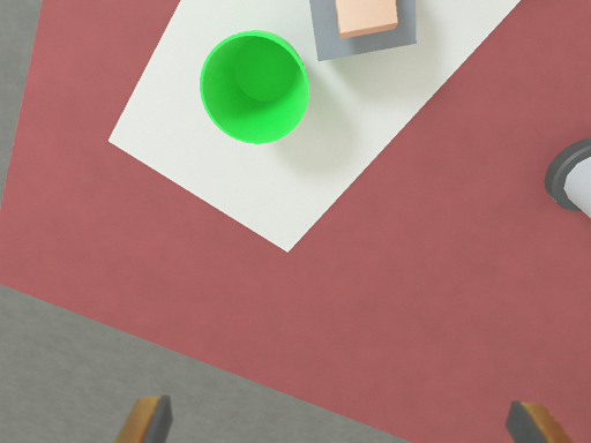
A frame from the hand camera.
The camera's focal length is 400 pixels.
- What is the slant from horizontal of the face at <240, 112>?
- 82 degrees.
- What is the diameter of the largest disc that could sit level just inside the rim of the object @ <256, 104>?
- 9.1 cm.
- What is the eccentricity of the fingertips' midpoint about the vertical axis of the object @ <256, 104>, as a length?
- 5.8 cm.
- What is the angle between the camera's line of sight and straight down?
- 32 degrees.
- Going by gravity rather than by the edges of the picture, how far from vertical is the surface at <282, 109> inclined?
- 9 degrees.
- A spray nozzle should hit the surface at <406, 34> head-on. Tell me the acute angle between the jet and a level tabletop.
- 90 degrees.
